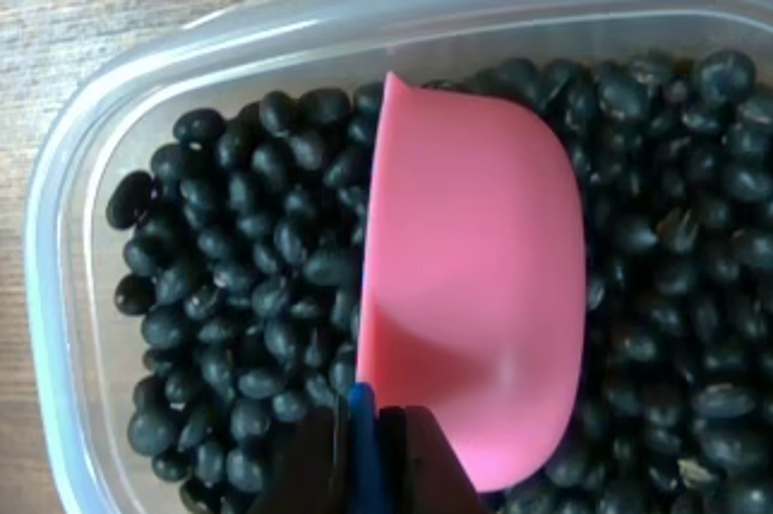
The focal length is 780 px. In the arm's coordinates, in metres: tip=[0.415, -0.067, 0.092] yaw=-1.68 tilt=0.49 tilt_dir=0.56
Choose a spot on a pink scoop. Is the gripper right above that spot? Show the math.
Pink scoop: pixel (471, 325)
Where the gripper would land: (420, 384)
Error right in the image: about 0.006 m
Error up in the image: about 0.009 m
Image right, in the arm's axes = (cos(yaw), sin(yaw)) = (cos(-1.68), sin(-1.68)) = (-0.109, -0.994)
Image up, in the arm's axes = (-sin(yaw), cos(yaw)) = (0.994, -0.109)
Move = error right * image right + error up * image up = 0.006 * (-0.109, -0.994) + 0.009 * (0.994, -0.109) = (0.008, -0.007) m
New position = tip + move = (0.415, -0.067) + (0.008, -0.007) = (0.423, -0.074) m
Length of the move = sqrt(0.008^2 + (-0.007)^2) = 0.011 m
Lined up (within 0.02 m)? 0.011 < 0.02, so yes
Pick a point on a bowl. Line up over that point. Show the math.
Bowl: pixel (270, 42)
Where the gripper would land: (420, 384)
Error right in the image: about -0.029 m
Error up in the image: about 0.053 m
Image right, in the arm's axes = (cos(yaw), sin(yaw)) = (cos(-1.68), sin(-1.68)) = (-0.109, -0.994)
Image up, in the arm's axes = (-sin(yaw), cos(yaw)) = (0.994, -0.109)
Move = error right * image right + error up * image up = -0.029 * (-0.109, -0.994) + 0.053 * (0.994, -0.109) = (0.056, 0.023) m
New position = tip + move = (0.415, -0.067) + (0.056, 0.023) = (0.471, -0.044) m
Length of the move = sqrt(0.056^2 + 0.023^2) = 0.061 m
Lined up already (within 0.02 m)? 0.061 >= 0.02, so no
